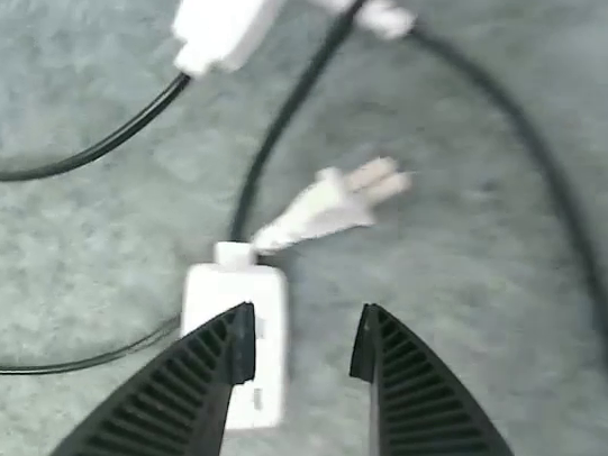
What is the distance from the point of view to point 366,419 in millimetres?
169

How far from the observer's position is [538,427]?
159 mm

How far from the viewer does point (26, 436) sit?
0.630 feet

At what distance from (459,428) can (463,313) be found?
3.18 inches

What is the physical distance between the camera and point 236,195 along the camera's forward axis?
0.586 feet

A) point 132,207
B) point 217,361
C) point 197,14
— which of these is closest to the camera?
point 217,361

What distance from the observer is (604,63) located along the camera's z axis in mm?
158

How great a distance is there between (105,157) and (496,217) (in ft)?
0.457

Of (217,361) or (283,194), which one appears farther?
(283,194)

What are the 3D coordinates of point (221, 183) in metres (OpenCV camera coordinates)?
(-0.029, -0.016, 0.179)

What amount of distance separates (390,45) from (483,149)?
46 mm

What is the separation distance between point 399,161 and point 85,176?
115 millimetres

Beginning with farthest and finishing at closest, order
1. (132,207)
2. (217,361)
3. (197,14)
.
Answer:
1. (132,207)
2. (197,14)
3. (217,361)

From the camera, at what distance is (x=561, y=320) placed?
159mm

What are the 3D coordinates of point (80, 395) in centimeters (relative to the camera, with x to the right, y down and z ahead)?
(-8.3, 6.3, 18.8)

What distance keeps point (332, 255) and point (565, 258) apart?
7.3cm

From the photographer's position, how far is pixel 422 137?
0.548 feet

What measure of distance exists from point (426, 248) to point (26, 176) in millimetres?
148

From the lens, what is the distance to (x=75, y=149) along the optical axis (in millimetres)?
190

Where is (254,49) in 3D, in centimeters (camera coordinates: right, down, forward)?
(-1.7, -6.1, 17.7)

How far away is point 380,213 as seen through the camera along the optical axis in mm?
169

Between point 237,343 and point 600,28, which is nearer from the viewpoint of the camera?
point 237,343

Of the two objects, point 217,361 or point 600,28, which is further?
point 600,28
